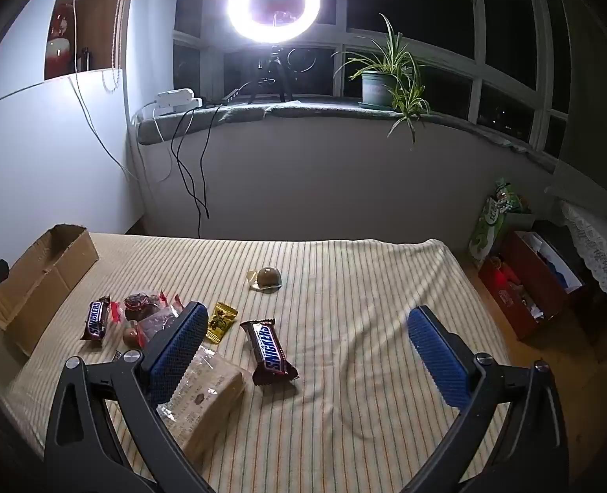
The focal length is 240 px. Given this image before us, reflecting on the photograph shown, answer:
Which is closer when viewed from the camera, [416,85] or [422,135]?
[416,85]

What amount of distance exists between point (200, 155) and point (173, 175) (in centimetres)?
12.2

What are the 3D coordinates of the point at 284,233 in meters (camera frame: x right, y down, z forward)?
(-0.057, -0.039, 0.734)

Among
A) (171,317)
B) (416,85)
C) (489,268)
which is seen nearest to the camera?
(171,317)

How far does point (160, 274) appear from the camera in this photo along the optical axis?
314mm

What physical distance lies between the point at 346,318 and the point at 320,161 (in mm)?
460

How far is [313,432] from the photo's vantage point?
0.16 meters

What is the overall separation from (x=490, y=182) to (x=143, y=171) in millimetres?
1143

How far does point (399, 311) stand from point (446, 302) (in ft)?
0.23

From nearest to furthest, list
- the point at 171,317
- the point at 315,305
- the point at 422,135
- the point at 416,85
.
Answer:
the point at 171,317 < the point at 315,305 < the point at 416,85 < the point at 422,135

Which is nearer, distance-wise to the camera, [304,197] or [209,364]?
[209,364]

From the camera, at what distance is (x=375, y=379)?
0.20m

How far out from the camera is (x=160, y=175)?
2.093ft

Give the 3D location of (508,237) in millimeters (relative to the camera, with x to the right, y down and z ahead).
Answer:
(709, -22, 611)

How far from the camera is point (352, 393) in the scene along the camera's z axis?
18.8 centimetres

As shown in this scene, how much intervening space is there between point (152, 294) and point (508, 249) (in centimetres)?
96.9

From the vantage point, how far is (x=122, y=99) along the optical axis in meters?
0.48

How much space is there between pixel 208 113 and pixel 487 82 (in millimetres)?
1746

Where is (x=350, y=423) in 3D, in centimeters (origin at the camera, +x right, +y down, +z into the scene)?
(4.0, 15.3, 16.4)

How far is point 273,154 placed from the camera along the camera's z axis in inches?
23.58

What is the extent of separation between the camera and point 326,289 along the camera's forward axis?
0.30 m

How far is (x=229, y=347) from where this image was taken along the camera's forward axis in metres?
0.23

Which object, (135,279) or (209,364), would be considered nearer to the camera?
(209,364)
